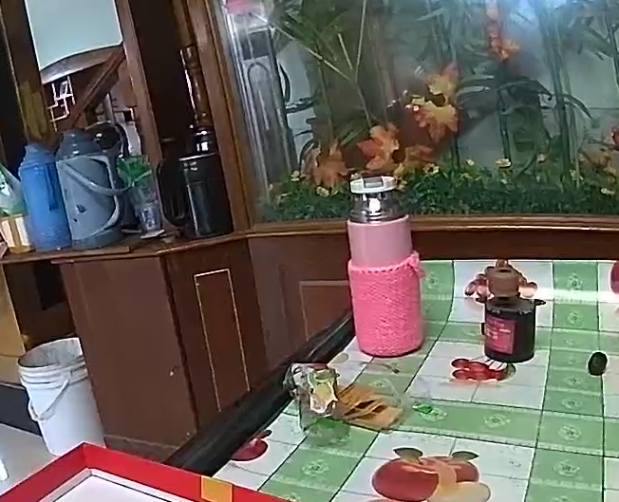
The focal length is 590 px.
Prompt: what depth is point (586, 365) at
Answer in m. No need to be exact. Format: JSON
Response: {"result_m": 0.55}

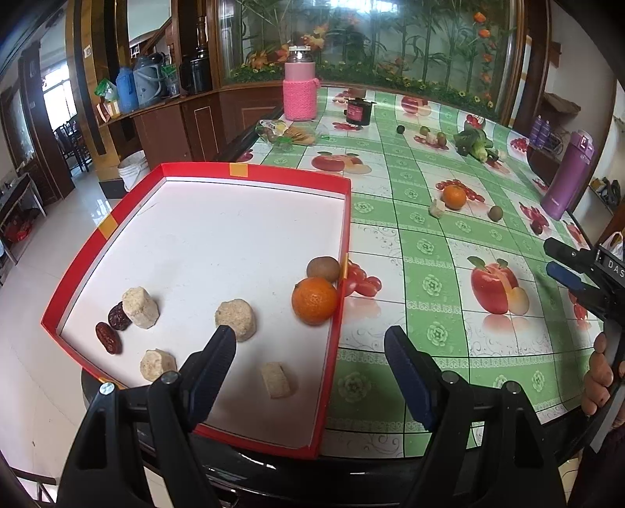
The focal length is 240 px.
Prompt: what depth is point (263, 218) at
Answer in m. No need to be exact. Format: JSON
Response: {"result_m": 0.24}

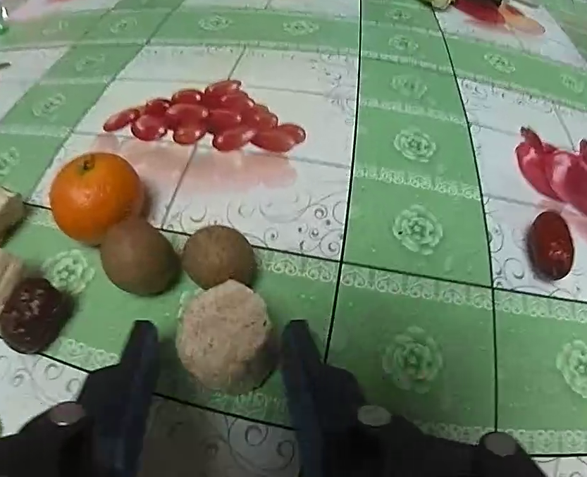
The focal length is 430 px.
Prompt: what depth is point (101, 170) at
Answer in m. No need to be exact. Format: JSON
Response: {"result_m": 0.14}

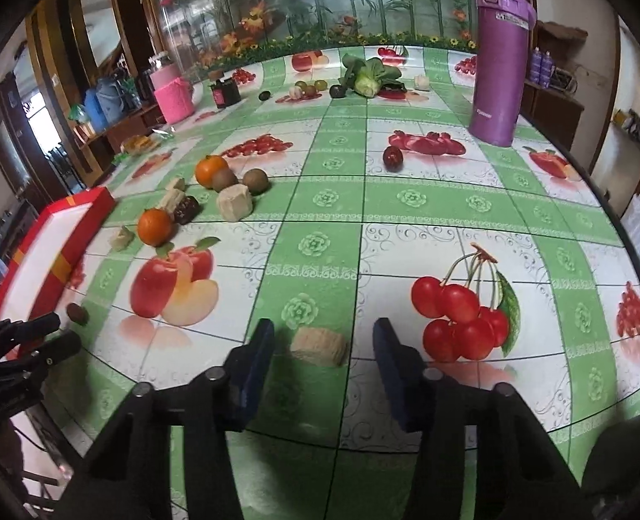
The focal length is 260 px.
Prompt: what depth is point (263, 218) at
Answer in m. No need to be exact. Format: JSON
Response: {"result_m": 0.19}

